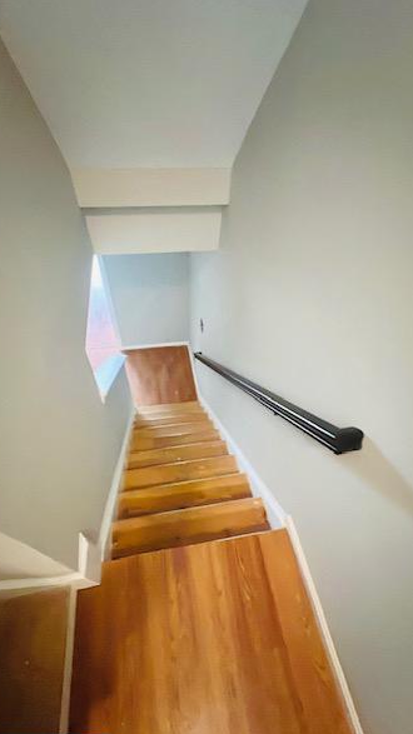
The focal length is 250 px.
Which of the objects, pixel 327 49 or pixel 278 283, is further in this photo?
pixel 278 283

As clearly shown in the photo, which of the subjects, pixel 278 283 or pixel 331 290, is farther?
pixel 278 283

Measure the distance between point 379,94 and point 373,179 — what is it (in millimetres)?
151

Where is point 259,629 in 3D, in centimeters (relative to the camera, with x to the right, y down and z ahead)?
(21, 103, 92)

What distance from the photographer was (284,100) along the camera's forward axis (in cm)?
95

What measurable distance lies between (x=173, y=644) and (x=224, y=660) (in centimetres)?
20

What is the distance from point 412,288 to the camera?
1.69 feet

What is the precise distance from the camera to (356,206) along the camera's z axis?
636 mm

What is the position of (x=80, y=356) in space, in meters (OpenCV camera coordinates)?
(-0.65, -0.05, 1.29)

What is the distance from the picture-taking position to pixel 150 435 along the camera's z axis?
8.43 ft

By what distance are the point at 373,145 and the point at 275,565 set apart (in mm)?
1468

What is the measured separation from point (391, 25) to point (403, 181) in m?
0.29

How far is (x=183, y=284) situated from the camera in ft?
12.4

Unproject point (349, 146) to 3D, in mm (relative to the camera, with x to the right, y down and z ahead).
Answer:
(354, -542, 641)

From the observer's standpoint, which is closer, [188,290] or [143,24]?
[143,24]

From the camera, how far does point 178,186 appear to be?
170cm

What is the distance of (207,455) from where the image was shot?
6.80 ft

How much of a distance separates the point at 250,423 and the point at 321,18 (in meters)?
1.62

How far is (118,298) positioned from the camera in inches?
144

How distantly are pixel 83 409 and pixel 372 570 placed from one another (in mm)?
1267

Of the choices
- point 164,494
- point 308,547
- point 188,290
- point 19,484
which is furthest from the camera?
point 188,290

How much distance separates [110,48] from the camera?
941 millimetres

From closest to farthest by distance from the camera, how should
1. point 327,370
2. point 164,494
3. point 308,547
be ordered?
point 327,370 → point 308,547 → point 164,494
